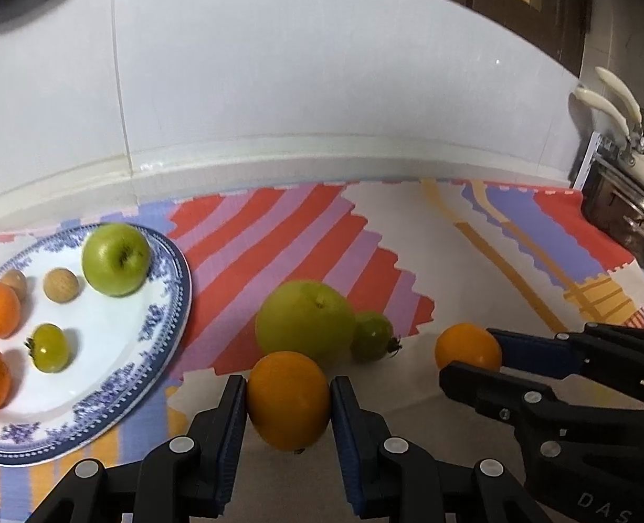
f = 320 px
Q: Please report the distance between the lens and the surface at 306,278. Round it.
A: About 23 cm from the camera.
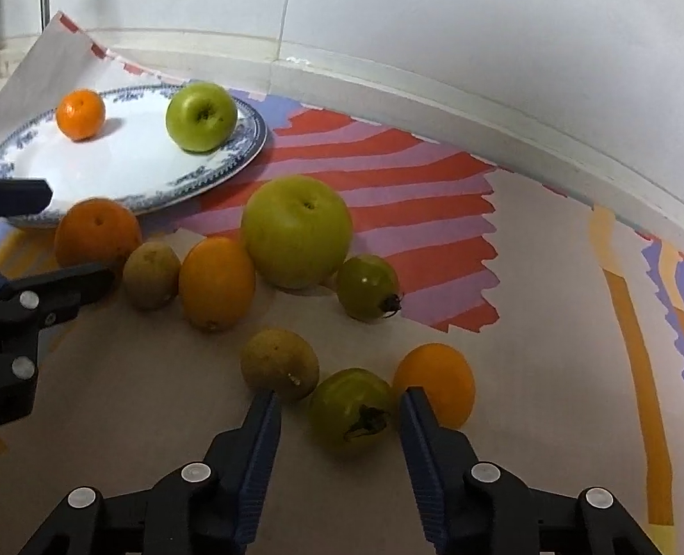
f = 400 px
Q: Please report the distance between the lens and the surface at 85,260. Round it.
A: About 14 cm from the camera.
